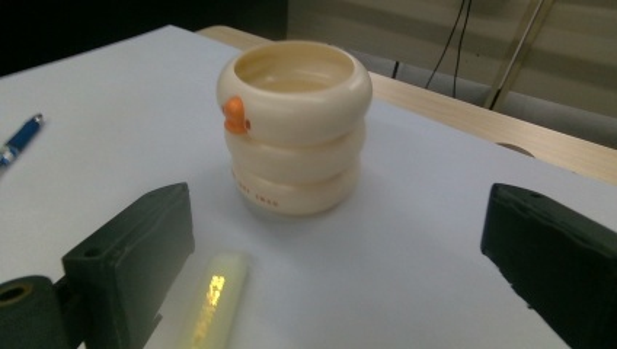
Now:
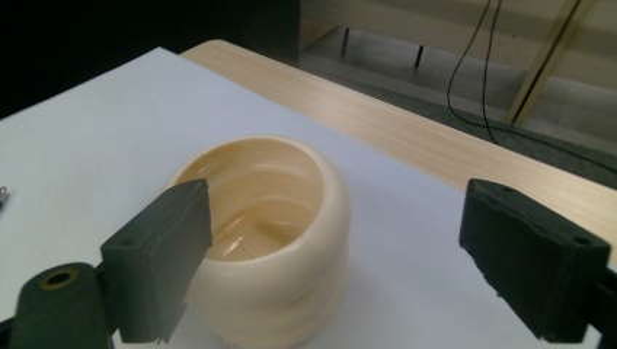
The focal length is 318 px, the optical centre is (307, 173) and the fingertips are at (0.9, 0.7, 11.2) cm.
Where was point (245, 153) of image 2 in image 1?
[281, 61]
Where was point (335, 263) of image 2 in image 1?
[358, 123]
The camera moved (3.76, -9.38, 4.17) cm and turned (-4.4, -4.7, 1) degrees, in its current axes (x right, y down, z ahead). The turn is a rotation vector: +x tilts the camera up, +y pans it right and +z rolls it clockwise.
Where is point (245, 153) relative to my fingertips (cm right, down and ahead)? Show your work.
Same point in image 1: (281, 61)
Lens distortion: small
Without the rotation = (281, 61) rotated by (4.4, 4.7, -1) degrees = (305, 33)
Shift in y = 33 - 153 = -120 px
Pixels from centre = 33 - 173 = -140 px
Depth = (focal length × move down - pixels from centre × move ahead) / shift = (318 × (-9.38) - (-140) × 4.17) / (-120) = (-2982.84 - (-583.8)) / (-120) = -2399.04 / (-120) = 20.0 cm
Right of the camera = (x - centre x) × depth / focal length = (245 - 307) × 20.0 / 318 = -3.9 cm
Down from the camera = (y - centre y) × depth / focal length = (153 - 173) × 20.0 / 318 = -1.3 cm
From the fingertips = (right, down, depth) - fingertips = (-3.9, -1.3, 20.0) - (0.9, 0.7, 11.2) = (-4.8, -2.0, 8.8) cm
Between the fingers? no
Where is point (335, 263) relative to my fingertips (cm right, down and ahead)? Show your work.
Same point in image 1: (358, 123)
Lens distortion: small
Without the rotation = (358, 123) rotated by (4.4, 4.7, -1) degrees = (385, 95)
Shift in y = 95 - 263 = -168 px
Pixels from centre = 95 - 173 = -78 px
Depth = (focal length × move down - pixels from centre × move ahead) / shift = (318 × (-9.38) - (-78) × 4.17) / (-168) = (-2982.84 - (-325.26)) / (-168) = -2657.58 / (-168) = 15.8 cm
Right of the camera = (x - centre x) × depth / focal length = (335 - 307) × 15.8 / 318 = 1.4 cm
Down from the camera = (y - centre y) × depth / focal length = (263 - 173) × 15.8 / 318 = 4.5 cm
From the fingertips = (right, down, depth) - fingertips = (1.4, 4.5, 15.8) - (0.9, 0.7, 11.2) = (0.5, 3.8, 4.6) cm
Between the fingers? no
